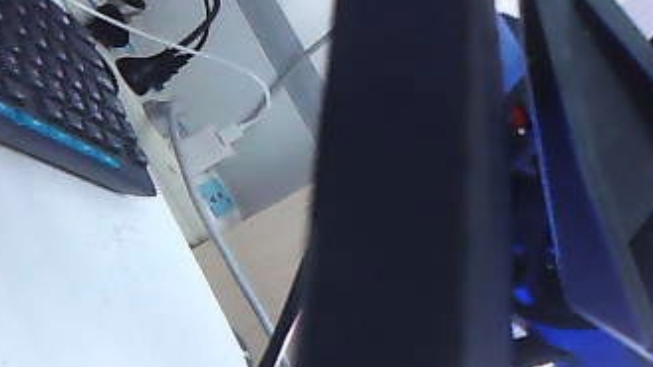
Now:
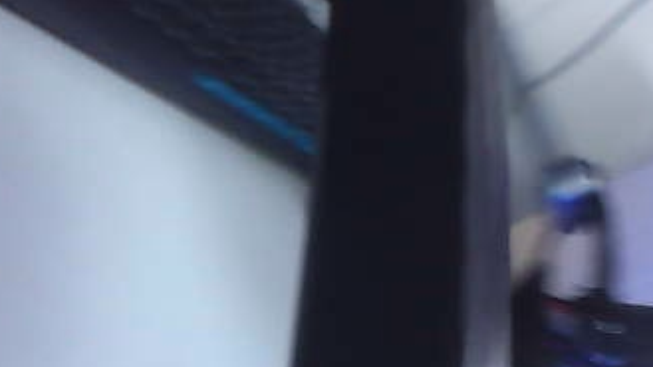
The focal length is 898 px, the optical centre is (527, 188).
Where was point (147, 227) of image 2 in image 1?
out of view
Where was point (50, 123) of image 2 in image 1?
out of view
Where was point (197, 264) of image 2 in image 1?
out of view
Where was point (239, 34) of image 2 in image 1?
out of view
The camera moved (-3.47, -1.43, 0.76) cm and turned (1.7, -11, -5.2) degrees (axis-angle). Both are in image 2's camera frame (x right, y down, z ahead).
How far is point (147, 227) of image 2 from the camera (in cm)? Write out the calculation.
Match in image 1: out of view, so can't triangulate
Estimated depth ≈ 34.4 cm
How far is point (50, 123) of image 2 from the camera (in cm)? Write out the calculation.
Match in image 1: out of view, so can't triangulate
Estimated depth ≈ 31.7 cm
